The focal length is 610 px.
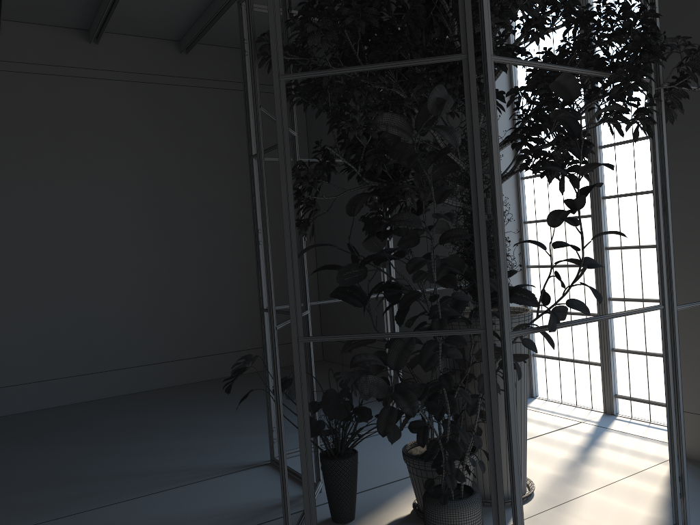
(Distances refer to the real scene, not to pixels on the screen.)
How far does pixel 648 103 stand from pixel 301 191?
1712mm

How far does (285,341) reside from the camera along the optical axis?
8344mm

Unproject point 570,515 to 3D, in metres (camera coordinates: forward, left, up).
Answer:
(3.30, -1.20, -1.38)

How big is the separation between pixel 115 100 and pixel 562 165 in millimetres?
5982

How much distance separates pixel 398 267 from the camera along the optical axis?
22.8ft

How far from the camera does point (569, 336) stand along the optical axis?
5422mm

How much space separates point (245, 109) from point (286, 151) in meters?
2.06

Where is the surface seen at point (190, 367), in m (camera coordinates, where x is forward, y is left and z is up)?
(7.65, 2.01, -1.32)

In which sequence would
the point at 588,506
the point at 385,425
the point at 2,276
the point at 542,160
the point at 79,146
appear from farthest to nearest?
the point at 79,146
the point at 2,276
the point at 588,506
the point at 542,160
the point at 385,425

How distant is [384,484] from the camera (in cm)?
392

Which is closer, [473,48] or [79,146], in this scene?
[473,48]

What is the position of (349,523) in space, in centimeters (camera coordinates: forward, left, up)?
(338, 0, -146)

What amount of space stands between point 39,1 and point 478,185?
588 centimetres

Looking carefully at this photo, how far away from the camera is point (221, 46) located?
26.1 ft

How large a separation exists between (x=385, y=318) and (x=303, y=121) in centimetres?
437

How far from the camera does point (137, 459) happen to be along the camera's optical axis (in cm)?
479

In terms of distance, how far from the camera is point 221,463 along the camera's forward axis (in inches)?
179

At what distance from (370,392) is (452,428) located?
2.90ft

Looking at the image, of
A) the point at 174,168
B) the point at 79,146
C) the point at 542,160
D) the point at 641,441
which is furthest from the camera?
the point at 174,168

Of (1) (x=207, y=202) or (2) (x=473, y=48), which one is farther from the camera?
(1) (x=207, y=202)

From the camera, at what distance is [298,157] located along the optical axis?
12.3ft

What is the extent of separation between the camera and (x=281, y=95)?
99.5 inches

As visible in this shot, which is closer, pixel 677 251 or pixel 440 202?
pixel 440 202
